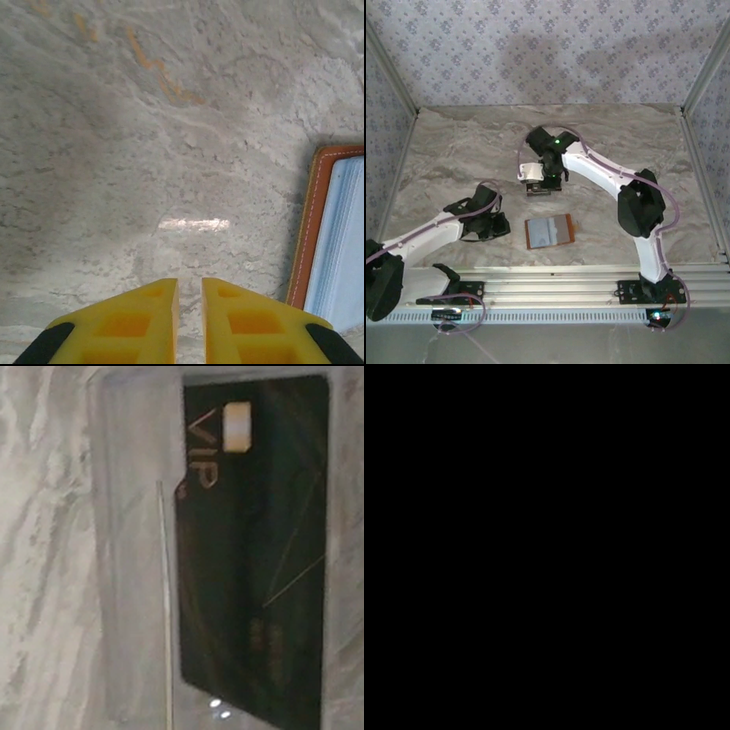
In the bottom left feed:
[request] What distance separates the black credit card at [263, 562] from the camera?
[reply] Around 14.5 cm.
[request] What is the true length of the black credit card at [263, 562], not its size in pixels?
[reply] Around 8.2 cm.
